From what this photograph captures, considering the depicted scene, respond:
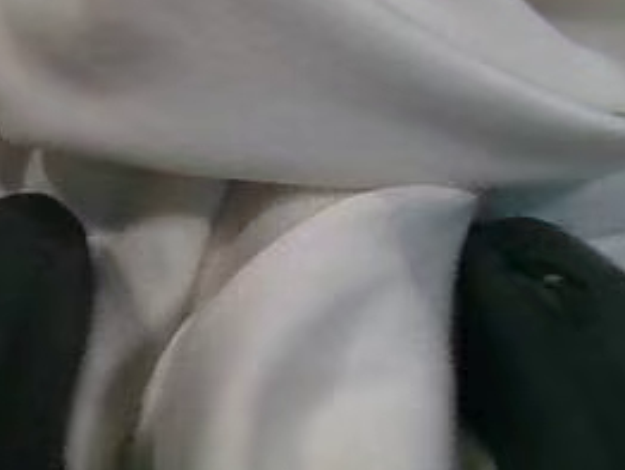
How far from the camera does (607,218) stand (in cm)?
11.8

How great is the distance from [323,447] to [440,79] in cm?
3.2

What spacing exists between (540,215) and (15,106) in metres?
0.057

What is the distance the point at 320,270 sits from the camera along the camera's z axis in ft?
0.280

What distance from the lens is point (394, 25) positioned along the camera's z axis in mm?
82

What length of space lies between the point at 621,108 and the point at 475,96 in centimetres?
1.8

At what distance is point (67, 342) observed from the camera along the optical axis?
0.261 feet

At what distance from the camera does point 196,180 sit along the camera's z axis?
9.7 centimetres

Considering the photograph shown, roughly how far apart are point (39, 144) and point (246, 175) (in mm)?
21

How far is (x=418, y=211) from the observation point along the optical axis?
9.0 centimetres

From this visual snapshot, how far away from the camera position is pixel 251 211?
0.095 meters

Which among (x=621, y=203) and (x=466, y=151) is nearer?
(x=466, y=151)

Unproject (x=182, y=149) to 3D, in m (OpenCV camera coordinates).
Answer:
(-0.012, -0.008, 0.087)

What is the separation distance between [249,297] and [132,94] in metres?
0.021

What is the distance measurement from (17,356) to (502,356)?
3.9cm

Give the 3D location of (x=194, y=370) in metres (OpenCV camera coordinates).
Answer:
(-0.010, 0.012, 0.084)

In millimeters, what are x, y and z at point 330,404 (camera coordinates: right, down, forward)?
(1, 14, 81)

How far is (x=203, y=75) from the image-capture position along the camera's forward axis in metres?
0.084

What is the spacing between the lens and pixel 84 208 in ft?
0.327
